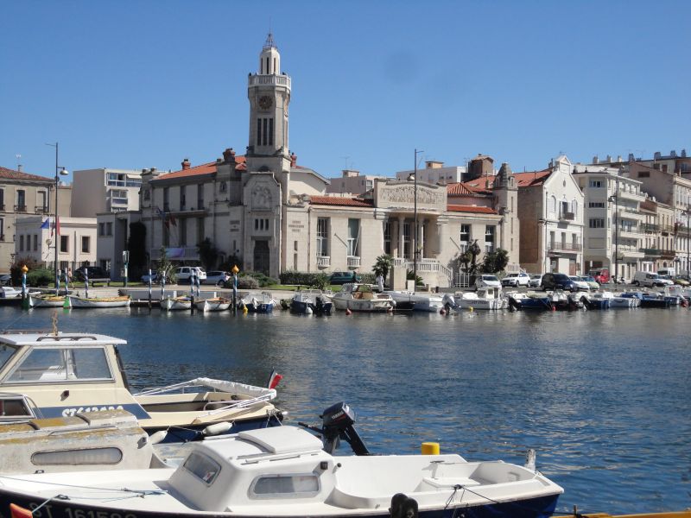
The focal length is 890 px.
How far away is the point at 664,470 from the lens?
20844mm

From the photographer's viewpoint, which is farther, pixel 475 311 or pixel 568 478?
pixel 475 311

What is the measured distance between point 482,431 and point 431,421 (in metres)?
1.77

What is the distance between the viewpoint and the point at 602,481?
19641 millimetres

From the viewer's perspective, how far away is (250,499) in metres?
12.4

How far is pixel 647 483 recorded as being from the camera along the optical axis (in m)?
19.6

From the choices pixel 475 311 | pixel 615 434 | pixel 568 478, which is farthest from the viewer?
pixel 475 311

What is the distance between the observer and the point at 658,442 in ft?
77.9

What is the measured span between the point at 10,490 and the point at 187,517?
102 inches

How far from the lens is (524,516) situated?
1352cm

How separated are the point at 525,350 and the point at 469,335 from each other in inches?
330

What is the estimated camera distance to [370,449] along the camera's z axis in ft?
72.2

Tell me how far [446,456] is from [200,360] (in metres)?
25.1

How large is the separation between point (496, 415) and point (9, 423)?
1555cm

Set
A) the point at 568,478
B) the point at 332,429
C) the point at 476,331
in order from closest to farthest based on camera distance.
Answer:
the point at 332,429, the point at 568,478, the point at 476,331

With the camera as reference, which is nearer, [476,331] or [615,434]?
[615,434]

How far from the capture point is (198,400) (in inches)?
838

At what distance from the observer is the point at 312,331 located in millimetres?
54500

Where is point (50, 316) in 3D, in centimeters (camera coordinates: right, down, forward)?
(-2035, 396, 6169)

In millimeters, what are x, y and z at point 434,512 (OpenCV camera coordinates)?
(1275, 3652, 12883)

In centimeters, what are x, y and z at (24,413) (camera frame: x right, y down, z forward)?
(-608, 294, 1695)

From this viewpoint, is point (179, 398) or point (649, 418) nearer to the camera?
point (179, 398)

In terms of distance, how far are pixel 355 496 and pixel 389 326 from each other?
46.6 m
